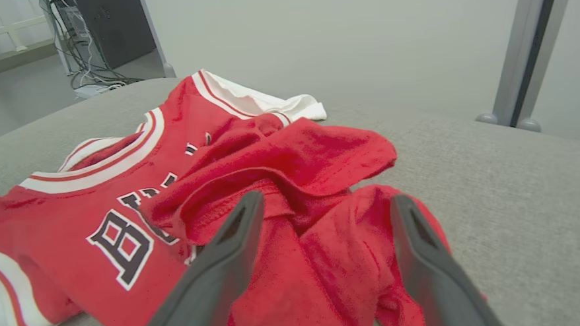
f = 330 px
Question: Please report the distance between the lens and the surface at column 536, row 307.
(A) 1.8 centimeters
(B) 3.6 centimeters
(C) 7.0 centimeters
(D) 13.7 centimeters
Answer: D

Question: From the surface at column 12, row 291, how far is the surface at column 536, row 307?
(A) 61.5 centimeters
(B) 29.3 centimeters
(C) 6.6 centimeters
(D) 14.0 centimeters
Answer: B

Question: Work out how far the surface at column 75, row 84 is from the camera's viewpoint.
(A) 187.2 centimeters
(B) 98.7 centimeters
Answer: A

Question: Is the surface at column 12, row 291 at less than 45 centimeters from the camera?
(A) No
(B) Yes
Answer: B

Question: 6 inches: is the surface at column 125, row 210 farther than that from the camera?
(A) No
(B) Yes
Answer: B

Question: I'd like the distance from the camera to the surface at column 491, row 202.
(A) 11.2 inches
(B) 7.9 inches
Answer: B

